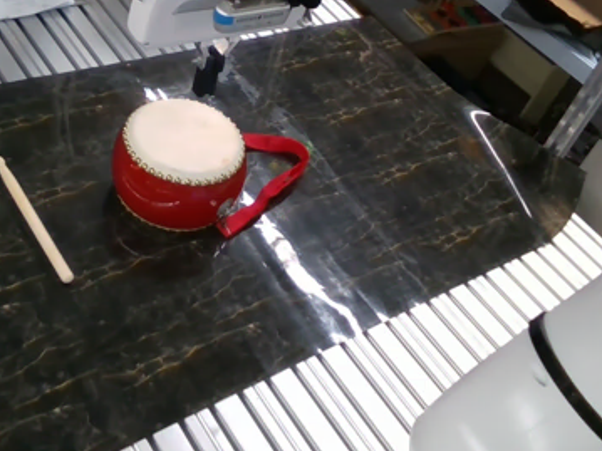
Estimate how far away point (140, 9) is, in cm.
74.0
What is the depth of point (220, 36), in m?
0.803
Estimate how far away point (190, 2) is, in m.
0.750
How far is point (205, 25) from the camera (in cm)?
78.0
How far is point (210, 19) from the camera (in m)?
0.777
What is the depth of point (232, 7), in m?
0.784
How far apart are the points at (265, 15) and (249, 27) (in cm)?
2.2
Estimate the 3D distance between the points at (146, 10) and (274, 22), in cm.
16.0
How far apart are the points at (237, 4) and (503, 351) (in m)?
0.444
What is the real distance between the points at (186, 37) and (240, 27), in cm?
6.5
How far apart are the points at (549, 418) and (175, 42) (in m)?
0.495
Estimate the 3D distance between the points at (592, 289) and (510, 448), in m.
0.113
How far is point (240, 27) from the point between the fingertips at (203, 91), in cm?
10.1
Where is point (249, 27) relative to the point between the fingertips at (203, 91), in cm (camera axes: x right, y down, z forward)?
5.3, -6.1, -6.2
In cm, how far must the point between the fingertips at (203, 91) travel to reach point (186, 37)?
11.0
